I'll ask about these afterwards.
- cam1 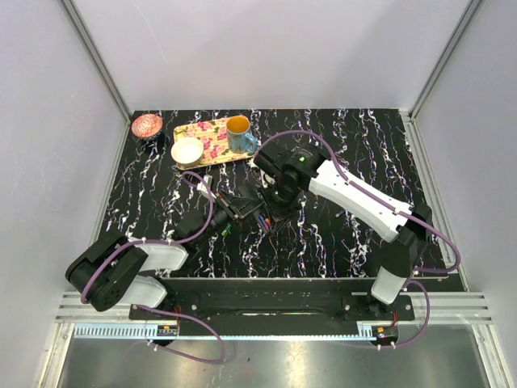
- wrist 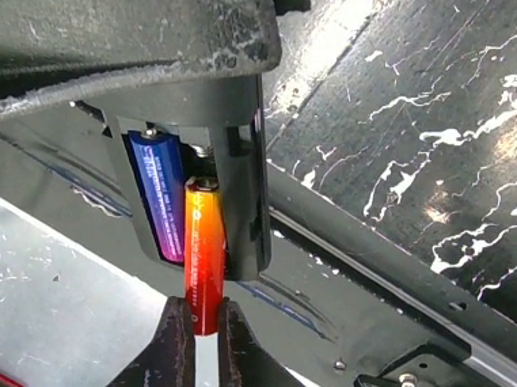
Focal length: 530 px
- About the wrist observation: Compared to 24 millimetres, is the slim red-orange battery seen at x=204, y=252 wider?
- no
